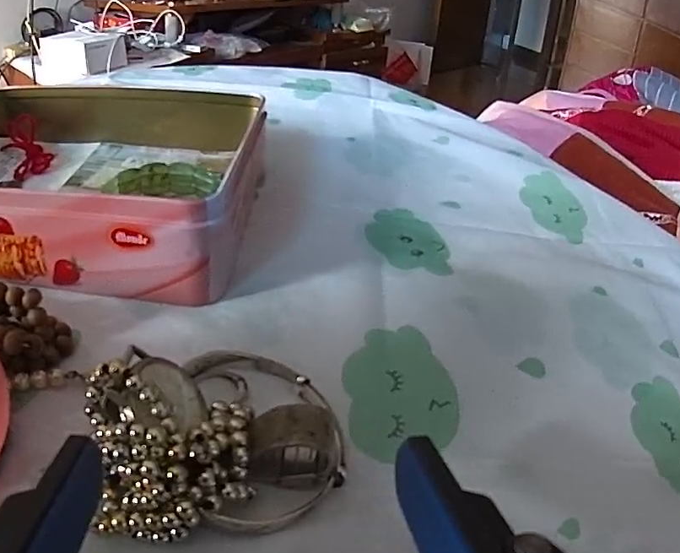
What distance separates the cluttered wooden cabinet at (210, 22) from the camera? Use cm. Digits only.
146.4
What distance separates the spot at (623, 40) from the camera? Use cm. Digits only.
237.2
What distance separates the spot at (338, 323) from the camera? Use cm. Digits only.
20.8
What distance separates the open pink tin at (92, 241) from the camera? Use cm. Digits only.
18.5
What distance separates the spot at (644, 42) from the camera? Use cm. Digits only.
227.9
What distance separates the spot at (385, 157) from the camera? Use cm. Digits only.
34.7
